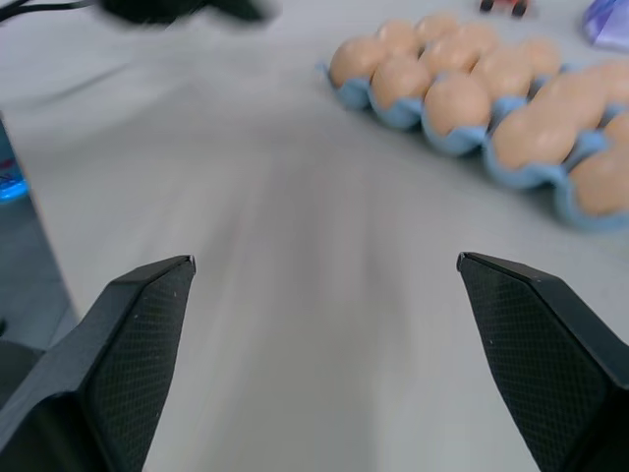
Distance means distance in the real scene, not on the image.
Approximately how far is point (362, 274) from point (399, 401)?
6.4 centimetres

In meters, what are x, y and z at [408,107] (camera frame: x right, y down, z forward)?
(0.066, -0.085, 0.258)

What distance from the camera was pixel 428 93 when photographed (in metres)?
0.25

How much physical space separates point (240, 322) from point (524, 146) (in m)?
0.18

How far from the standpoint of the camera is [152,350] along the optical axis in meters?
0.07

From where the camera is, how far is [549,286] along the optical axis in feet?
0.24

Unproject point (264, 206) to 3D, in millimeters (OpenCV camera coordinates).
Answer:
(-26, -17, 230)

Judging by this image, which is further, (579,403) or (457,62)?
(457,62)

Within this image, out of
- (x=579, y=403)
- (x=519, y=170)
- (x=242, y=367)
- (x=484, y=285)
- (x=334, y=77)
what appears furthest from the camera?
(x=334, y=77)

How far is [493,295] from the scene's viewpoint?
8.6 cm

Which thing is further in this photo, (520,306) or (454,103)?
(454,103)

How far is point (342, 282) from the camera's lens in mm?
191

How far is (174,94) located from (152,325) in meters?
0.30

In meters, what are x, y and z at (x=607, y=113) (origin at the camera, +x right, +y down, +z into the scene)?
(0.187, -0.076, 0.241)

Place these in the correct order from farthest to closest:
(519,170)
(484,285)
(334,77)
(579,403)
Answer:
(334,77) > (519,170) > (484,285) > (579,403)

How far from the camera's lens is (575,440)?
0.06 meters

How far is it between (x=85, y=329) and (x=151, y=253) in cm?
14.9

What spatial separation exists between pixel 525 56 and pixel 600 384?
0.29 m

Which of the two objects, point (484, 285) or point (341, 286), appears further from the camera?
point (341, 286)

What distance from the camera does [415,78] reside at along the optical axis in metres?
0.26

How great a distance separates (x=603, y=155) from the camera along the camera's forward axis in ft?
0.68

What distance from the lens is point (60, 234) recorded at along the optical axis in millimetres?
213
